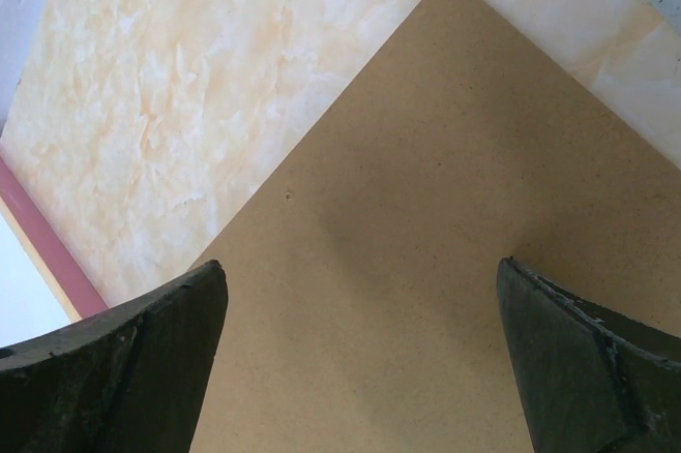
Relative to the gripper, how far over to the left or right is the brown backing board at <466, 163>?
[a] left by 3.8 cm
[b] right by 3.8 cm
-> [b] right by 3.8 cm
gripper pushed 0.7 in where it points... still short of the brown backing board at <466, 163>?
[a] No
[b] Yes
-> [b] Yes
